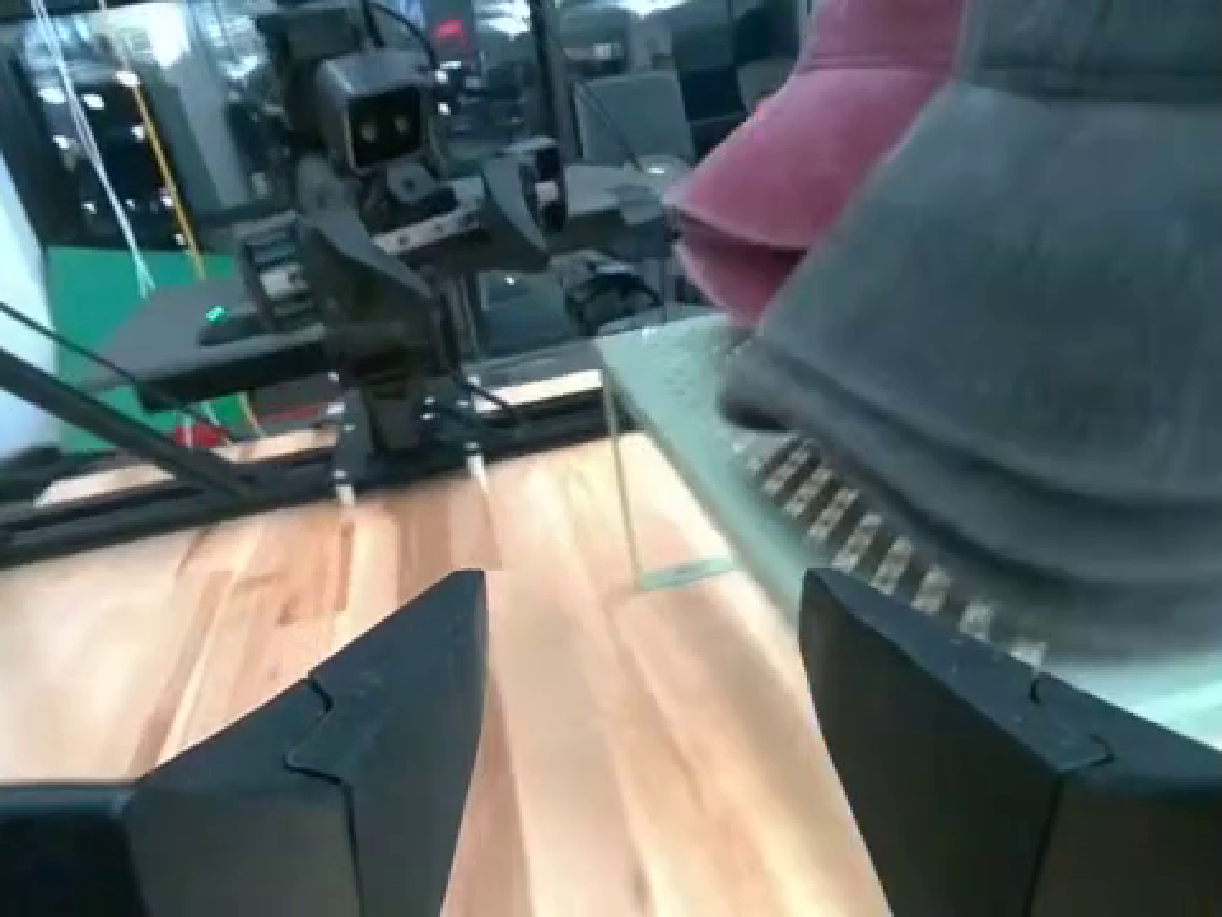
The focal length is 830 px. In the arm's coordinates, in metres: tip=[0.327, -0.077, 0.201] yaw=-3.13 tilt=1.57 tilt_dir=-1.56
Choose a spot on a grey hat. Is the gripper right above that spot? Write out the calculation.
Grey hat: at (1126, 304)
Spot straight below the gripper: below the image
Error right in the image: about 0.104 m
Error up in the image: about 0.072 m
Image right, in the arm's axes = (cos(yaw), sin(yaw)) = (cos(-3.13), sin(-3.13)) = (-1.000, -0.012)
Image up, in the arm's axes = (-sin(yaw), cos(yaw)) = (0.012, -1.000)
Move = error right * image right + error up * image up = 0.104 * (-1.000, -0.012) + 0.072 * (0.012, -1.000) = (-0.103, -0.073) m
Target = tip + move = (0.327, -0.077) + (-0.103, -0.073) = (0.224, -0.150) m
Length of the move = sqrt((-0.103)^2 + (-0.073)^2) = 0.126 m
Lined up (within 0.02 m)? 0.126 >= 0.02, so no
